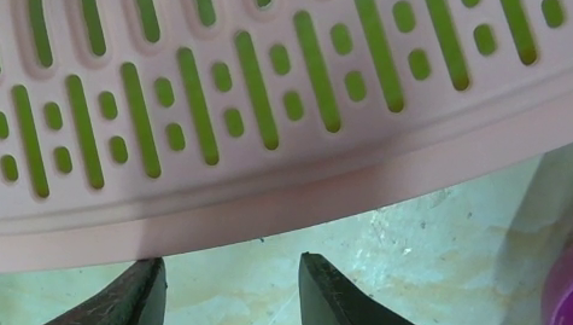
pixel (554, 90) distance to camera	11.2 cm
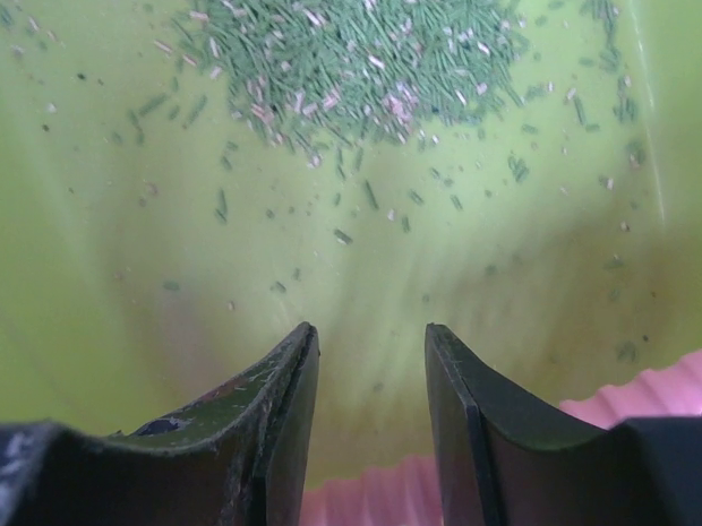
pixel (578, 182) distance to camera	18.8 cm
